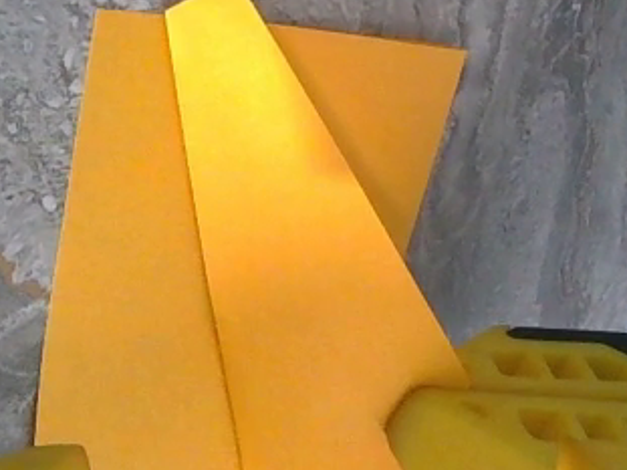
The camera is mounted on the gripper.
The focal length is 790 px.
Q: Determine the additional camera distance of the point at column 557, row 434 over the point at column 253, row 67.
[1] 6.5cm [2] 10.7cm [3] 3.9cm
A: [3]
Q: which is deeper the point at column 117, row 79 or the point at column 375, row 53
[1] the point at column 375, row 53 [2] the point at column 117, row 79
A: [1]
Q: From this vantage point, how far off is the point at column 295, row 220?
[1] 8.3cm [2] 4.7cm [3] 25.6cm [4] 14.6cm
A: [4]
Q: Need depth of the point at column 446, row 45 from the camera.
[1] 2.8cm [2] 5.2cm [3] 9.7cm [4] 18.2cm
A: [4]
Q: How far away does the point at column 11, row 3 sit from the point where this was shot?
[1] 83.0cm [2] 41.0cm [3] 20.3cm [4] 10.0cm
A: [4]
